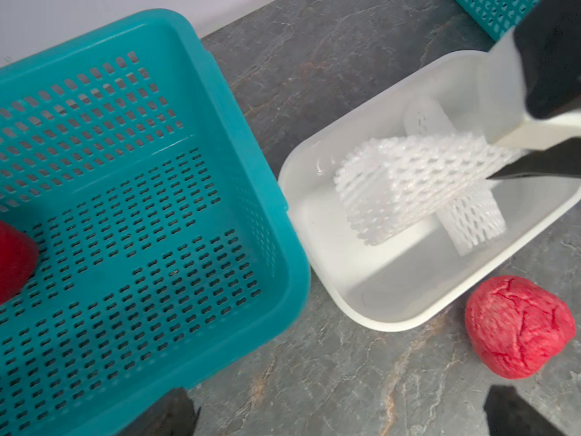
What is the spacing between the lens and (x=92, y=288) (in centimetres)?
31.0

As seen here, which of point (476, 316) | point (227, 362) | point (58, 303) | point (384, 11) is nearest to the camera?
point (227, 362)

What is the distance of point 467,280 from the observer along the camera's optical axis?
201 millimetres

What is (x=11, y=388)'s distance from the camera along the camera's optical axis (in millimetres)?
291

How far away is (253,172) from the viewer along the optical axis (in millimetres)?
208

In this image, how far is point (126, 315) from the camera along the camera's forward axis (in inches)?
11.68

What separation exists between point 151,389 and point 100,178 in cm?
24.3

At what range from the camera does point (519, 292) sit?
19.6 cm

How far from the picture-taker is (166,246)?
1.030 feet

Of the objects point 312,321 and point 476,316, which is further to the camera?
point 312,321

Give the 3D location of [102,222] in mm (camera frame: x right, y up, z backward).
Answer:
(-185, -5, -336)

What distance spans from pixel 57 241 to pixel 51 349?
97 millimetres

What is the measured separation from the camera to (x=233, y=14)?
16.56 inches

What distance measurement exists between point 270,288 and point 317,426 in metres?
0.116

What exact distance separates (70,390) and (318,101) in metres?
0.350

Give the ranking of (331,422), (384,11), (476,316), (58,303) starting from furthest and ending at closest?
(384,11) > (58,303) > (331,422) > (476,316)

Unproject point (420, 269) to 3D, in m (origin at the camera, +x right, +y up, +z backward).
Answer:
(0.124, -0.046, -0.269)

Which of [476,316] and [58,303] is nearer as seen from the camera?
[476,316]

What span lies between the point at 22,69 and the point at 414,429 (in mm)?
405

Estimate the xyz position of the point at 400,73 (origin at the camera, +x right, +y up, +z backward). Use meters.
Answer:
(0.131, 0.158, -0.348)

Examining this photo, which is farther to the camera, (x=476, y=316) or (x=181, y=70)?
(x=181, y=70)

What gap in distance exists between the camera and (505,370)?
19.6 cm

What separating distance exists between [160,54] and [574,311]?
0.427 m
